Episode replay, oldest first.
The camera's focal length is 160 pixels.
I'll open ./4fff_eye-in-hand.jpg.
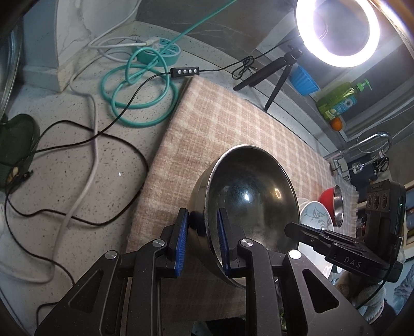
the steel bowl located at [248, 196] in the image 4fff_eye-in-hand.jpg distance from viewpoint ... 0.18 metres
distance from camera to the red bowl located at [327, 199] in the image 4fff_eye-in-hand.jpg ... 0.29 metres
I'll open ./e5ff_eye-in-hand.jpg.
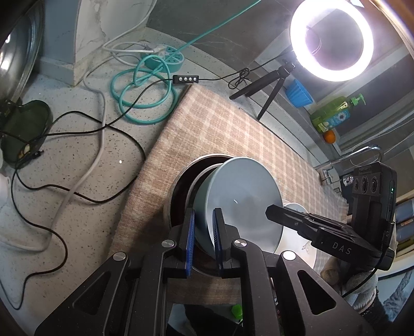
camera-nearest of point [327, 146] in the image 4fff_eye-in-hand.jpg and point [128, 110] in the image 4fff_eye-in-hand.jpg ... Point [128, 110] in the image 4fff_eye-in-hand.jpg
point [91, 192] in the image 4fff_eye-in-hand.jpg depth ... 0.16 metres
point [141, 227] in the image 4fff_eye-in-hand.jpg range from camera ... 0.15 metres
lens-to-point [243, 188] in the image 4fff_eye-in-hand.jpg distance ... 0.18 metres
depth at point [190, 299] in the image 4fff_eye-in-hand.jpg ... 0.15 metres
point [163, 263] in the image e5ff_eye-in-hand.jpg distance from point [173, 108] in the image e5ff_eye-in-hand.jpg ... 0.29 metres
